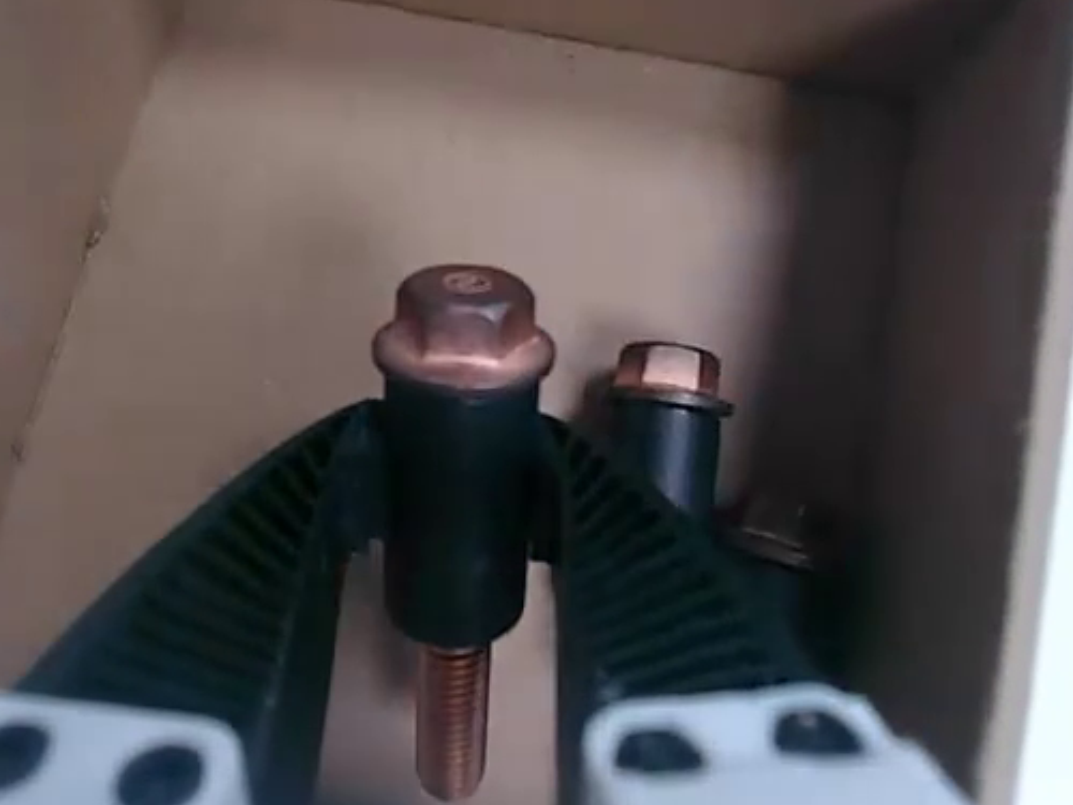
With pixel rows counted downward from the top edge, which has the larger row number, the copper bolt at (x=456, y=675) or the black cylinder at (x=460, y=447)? the copper bolt
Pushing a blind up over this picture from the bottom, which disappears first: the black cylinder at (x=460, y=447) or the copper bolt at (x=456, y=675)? the copper bolt
